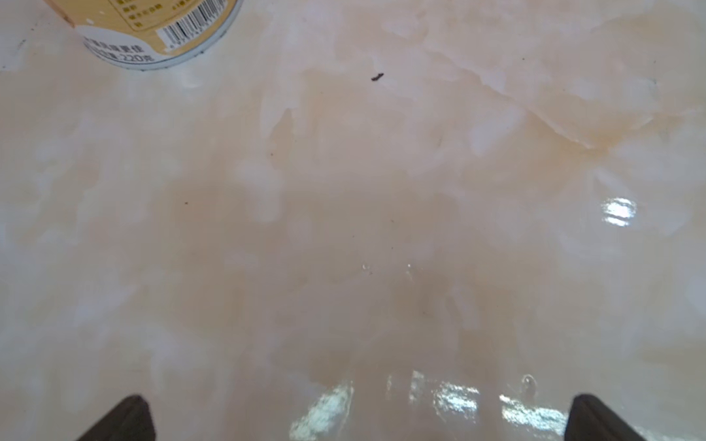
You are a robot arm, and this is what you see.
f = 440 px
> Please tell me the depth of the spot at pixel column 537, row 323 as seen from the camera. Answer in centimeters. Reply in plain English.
The camera sees the spot at pixel column 537, row 323 at a depth of 14.4cm.
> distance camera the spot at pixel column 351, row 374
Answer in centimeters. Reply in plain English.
The depth of the spot at pixel column 351, row 374 is 14.5cm.
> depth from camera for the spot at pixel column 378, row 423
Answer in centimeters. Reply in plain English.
In camera coordinates, the spot at pixel column 378, row 423 has a depth of 14.2cm.
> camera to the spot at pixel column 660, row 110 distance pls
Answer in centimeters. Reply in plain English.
The camera sees the spot at pixel column 660, row 110 at a depth of 15.7cm.
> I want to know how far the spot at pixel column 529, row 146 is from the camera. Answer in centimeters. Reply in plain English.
Seen from the camera, the spot at pixel column 529, row 146 lies at a depth of 15.7cm.
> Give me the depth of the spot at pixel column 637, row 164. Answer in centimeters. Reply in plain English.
The spot at pixel column 637, row 164 has a depth from the camera of 15.3cm.
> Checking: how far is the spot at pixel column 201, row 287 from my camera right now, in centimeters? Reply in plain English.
Seen from the camera, the spot at pixel column 201, row 287 lies at a depth of 15.5cm.
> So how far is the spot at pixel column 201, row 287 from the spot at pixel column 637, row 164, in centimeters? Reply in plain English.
Straight-line distance, the spot at pixel column 201, row 287 to the spot at pixel column 637, row 164: 15.9cm.
